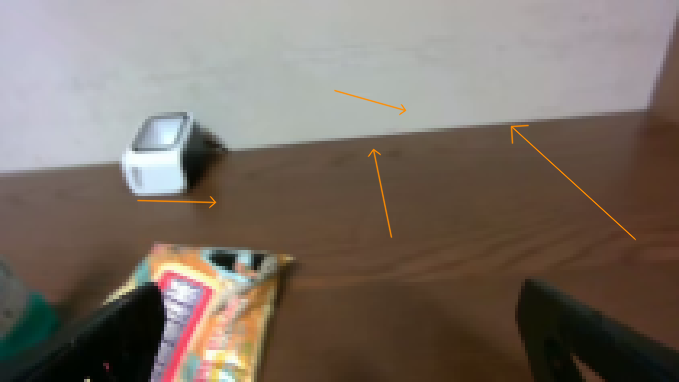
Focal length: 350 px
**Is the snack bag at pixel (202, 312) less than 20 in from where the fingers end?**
yep

